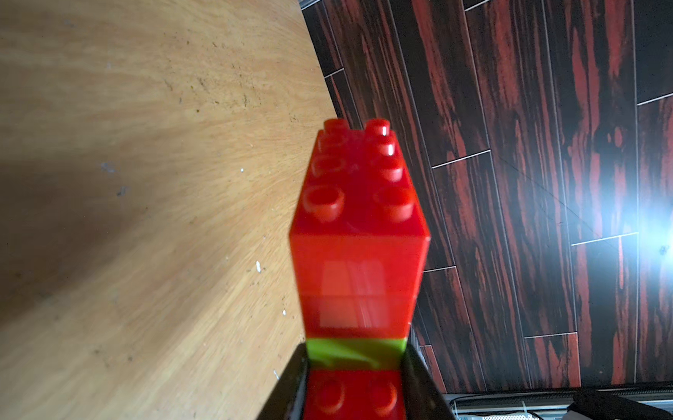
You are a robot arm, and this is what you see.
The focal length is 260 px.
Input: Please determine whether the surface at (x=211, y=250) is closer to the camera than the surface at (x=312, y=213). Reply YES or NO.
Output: NO
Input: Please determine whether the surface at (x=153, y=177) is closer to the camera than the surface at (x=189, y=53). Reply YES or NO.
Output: YES
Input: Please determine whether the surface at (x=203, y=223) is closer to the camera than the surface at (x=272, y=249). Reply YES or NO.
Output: YES
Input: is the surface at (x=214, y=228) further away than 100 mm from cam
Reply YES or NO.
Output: YES
